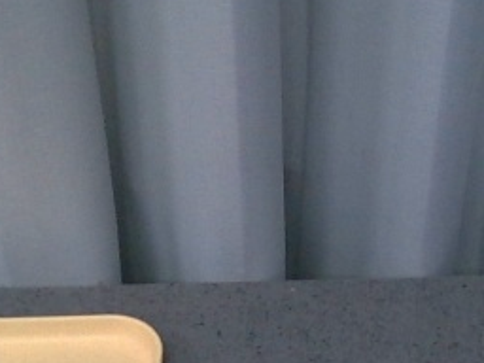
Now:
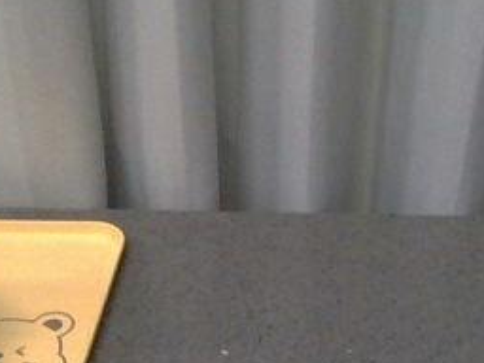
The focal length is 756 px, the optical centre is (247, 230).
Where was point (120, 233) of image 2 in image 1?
[152, 333]
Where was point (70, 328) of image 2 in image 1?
out of view
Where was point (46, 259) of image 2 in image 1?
out of view
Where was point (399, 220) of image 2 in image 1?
out of view
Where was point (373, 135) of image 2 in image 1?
out of view
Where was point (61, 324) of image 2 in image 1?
out of view
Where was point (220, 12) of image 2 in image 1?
out of view
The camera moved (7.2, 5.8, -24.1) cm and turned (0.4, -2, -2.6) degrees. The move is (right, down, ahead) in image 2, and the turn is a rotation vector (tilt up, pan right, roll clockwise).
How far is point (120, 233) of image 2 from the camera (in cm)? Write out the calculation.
Match in image 1: (152, 333)
Lens distortion: small
Corrected for the turn = (152, 333) rotated by (-0.4, 2, 2.6) degrees = (174, 334)
Parallax in y = 334 - 233 = 101 px
Pixels from centre = 334 - 230 = 104 px
Depth = (focal length * move down - pixels from centre * move ahead) / parallax = (756 * 5.8 - 104 * (-24.1)) / 101 = (4384.8 - (-2506.4)) / 101 = 6891.2 / 101 = 68.2 cm
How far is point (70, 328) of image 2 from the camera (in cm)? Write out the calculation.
Match in image 1: out of view, so can't triangulate
Depth by eye ~ 57.0 cm
